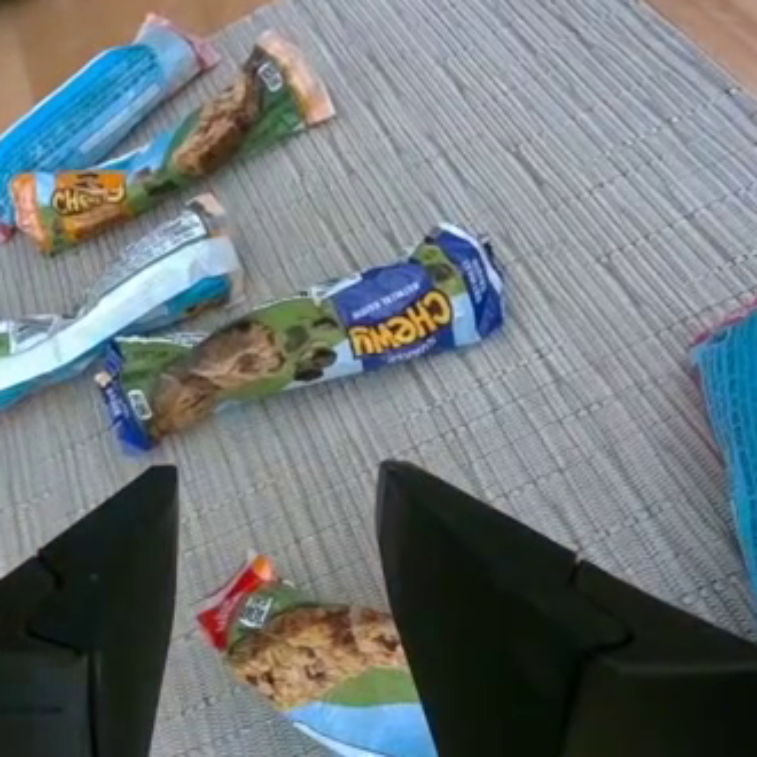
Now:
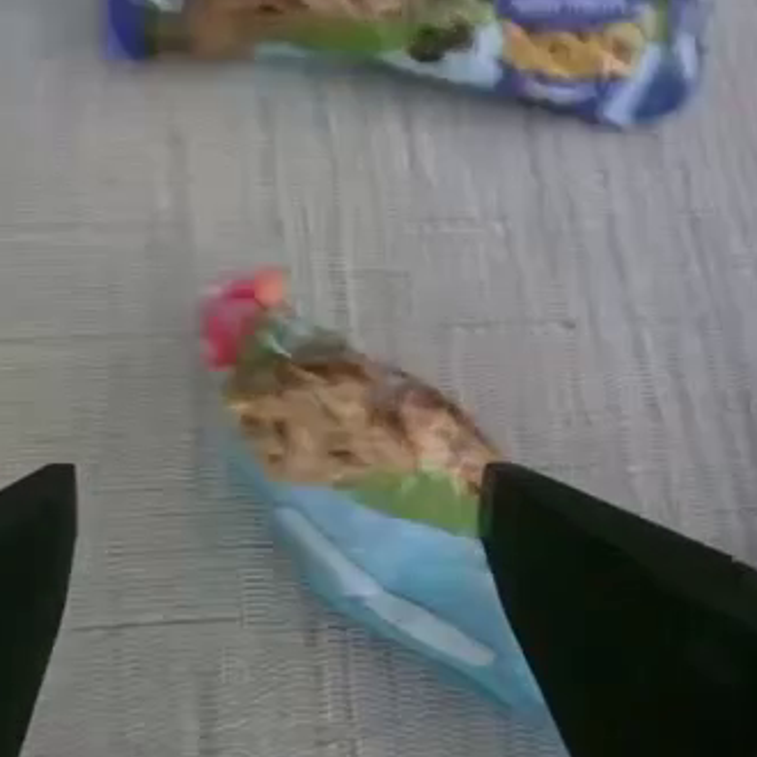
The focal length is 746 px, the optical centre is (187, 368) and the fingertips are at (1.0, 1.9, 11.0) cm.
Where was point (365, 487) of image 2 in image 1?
[341, 694]
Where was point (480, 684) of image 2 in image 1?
out of view
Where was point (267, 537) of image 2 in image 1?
[295, 751]
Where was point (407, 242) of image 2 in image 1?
[353, 492]
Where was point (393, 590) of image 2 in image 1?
out of view
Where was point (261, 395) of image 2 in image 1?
[246, 661]
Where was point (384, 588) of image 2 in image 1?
[385, 755]
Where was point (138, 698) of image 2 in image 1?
out of view
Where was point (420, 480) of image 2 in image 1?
[377, 675]
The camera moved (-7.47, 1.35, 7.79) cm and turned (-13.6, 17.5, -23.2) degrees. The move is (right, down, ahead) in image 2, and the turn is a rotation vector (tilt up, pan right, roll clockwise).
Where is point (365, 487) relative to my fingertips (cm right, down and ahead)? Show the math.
Match in image 1: (341, 694)
Lens distortion: small
With the camera's turn undone = (341, 694) rotated by (13.6, -17.5, 23.2) degrees = (16, 491)
Shift in x = 16 − 365 = -349 px
Pixels from centre = 16 − 187 = -171 px
Depth = (focal length × move right − pixels from centre × move ahead) ÷ shift = (746 × (-7.47) − (-171) × 7.79) ÷ (-349) = (-5572.62 − (-1332.09)) ÷ (-349) = -4240.53 ÷ (-349) = 12.2 cm
Right of the camera = (x − centre x) × depth ÷ focal length = (365 − 187) × 12.2 ÷ 746 = 2.9 cm
Down from the camera = (y − centre y) × depth ÷ focal length = (487 − 368) × 12.2 ÷ 746 = 1.9 cm
From the fingertips = (right, down, depth) − fingertips = (2.9, 1.9, 12.2) − (1.0, 1.9, 11.0) = (1.9, 0.0, 1.2) cm
Between the fingers? maybe
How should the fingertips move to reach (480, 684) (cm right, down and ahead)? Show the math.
Match in image 1: out of view, so can't triangulate
Depth ≈ 12.5 cm
Right of the camera = (x − centre x) × depth ÷ focal length = (480 − 187) × 12.5 ÷ 746 = 4.9 cm
Down from the camera = (y − centre y) × depth ÷ focal length = (684 − 368) × 12.5 ÷ 746 = 5.3 cm
From the fingertips = (right, down, depth) − fingertips = (4.9, 5.3, 12.5) − (1.0, 1.9, 11.0) = (3.9, 3.4, 1.5) cm
Between the fingers? no
